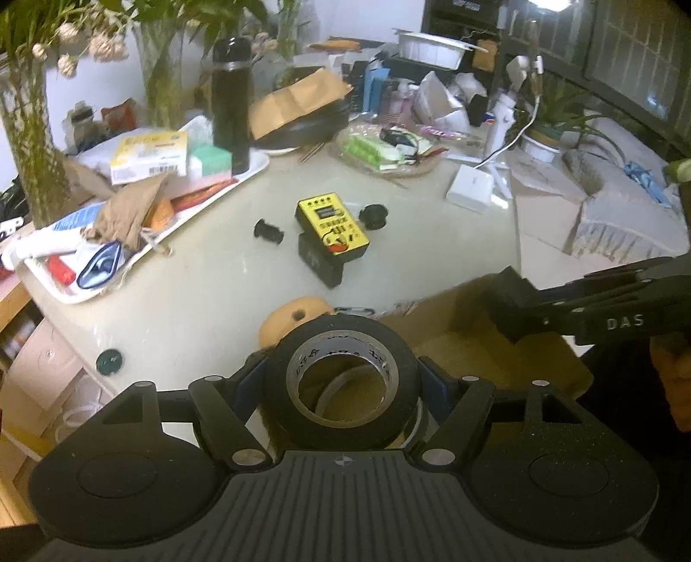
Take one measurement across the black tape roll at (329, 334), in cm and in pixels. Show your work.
Real span ≈ 6.6 cm
Opposite edges: (265, 378), (419, 387)
Span in pixels = √((419 − 265)² + (387 − 378)²) = 154 px
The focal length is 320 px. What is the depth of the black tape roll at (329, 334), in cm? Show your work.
Distance from the camera = focal length × real span / span in pixels = 320 × 6.6 / 154 = 13.7 cm
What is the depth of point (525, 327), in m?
0.185
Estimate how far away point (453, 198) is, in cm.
51.5
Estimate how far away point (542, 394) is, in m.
0.080
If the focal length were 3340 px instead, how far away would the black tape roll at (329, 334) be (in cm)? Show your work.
Distance from the camera = focal length × real span / span in pixels = 3340 × 6.6 / 154 = 143.1 cm
